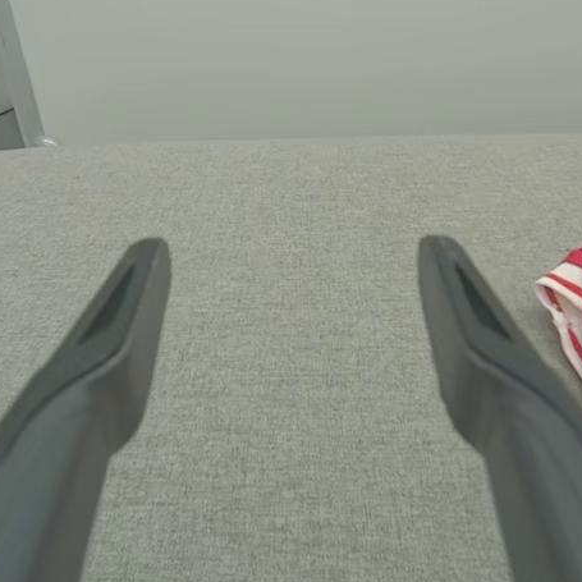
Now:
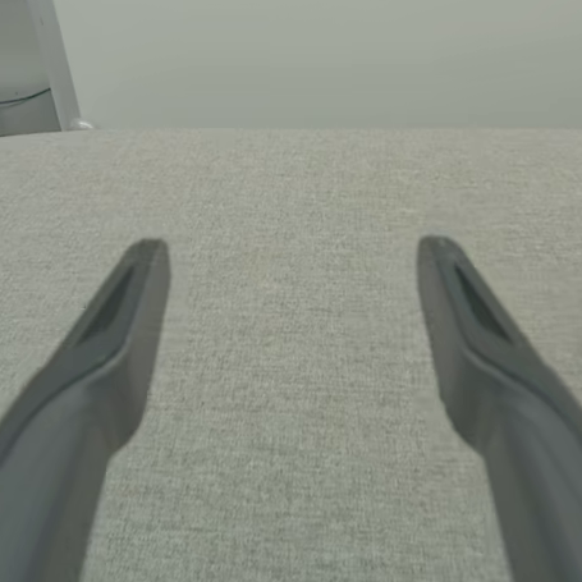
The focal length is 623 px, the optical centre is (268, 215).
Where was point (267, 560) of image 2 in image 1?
[226, 527]
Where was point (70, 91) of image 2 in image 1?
[34, 110]
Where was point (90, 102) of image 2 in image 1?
[53, 120]
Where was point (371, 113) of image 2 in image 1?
[328, 124]
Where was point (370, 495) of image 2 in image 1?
[319, 465]
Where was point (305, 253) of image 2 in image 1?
[260, 253]
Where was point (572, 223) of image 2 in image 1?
[505, 217]
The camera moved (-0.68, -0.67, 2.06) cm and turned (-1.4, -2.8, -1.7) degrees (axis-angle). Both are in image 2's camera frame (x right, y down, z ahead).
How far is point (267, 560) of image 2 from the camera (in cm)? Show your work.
Match in image 1: (226, 527)
Lens distortion: small
Without the rotation = (226, 527) rotated by (1.4, 2.8, 1.7) degrees = (248, 507)
Shift in y = 507 − 560 = -53 px
Pixels from centre = 507 − 215 = 292 px
Depth = (focal length × move down − pixels from centre × move ahead) / shift = (623 × (-0.67) − 292 × 2.06) / (-53) = (-417.41 − 601.52) / (-53) = -1018.93 / (-53) = 19.2 cm
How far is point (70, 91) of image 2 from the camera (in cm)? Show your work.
Match in image 1: (34, 110)
Lens distortion: small
Without the rotation = (34, 110) rotated by (1.4, 2.8, 1.7) degrees = (71, 90)
Shift in x = 71 − 70 = 1 px, too small to triangulate
Depth by eye ≈ 72.7 cm
